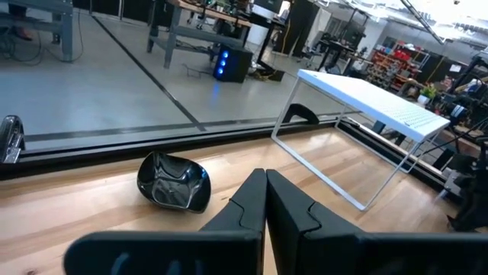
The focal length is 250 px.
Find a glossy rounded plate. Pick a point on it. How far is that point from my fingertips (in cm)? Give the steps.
Where the fingertips would meet: pixel (268, 182), depth ≈ 11.0 cm
Glossy rounded plate: pixel (173, 181), depth ≈ 29.8 cm
Ahead = object depth - fingertip depth = 29.8 - 11.0 = 18.8 cm
Right of the fingertips ≈ -9.7 cm
Down from the fingertips ≈ 3.1 cm
Total distance = √(ahead² + right² + down²) = √(18.8² + (-9.7)² + 3.1²) = 21.4 cm
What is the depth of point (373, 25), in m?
4.114
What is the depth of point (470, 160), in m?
0.449
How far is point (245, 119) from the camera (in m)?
2.767
